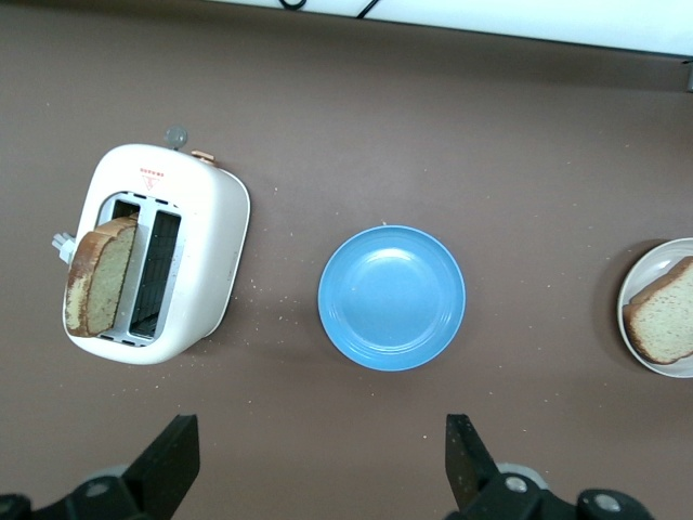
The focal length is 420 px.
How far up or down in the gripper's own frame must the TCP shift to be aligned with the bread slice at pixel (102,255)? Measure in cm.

Up by 5.3 centimeters.

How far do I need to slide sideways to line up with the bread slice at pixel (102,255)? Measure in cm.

Left by 20.3 centimeters.

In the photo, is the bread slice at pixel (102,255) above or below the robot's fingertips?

Above.

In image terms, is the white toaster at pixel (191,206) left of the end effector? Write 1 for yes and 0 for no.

1

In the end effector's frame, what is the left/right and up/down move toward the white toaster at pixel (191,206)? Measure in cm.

Left by 14.6 centimeters, up by 9.7 centimeters.

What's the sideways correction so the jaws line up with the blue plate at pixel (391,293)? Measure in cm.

Right by 6.6 centimeters.

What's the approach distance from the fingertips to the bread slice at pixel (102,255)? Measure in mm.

198 millimeters.

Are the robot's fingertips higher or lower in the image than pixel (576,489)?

Higher.

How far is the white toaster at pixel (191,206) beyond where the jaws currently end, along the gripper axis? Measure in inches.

10.0 inches.

